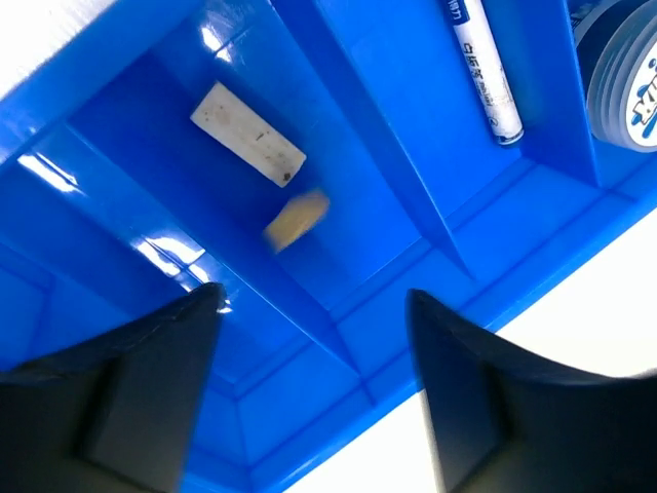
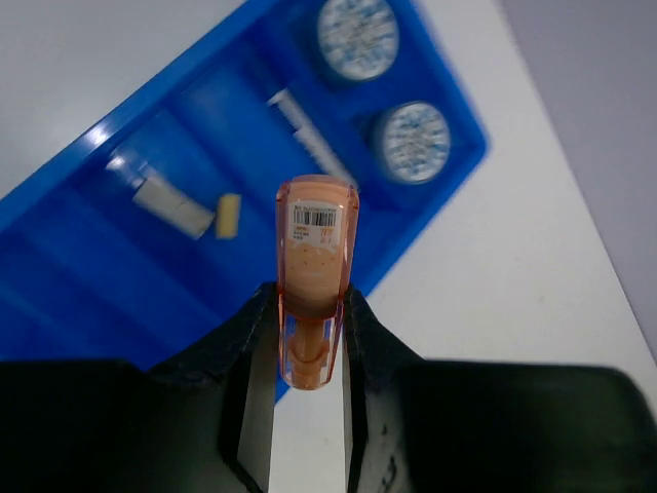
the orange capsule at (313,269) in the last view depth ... 5.1 in.
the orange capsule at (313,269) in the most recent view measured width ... 1.0 in.
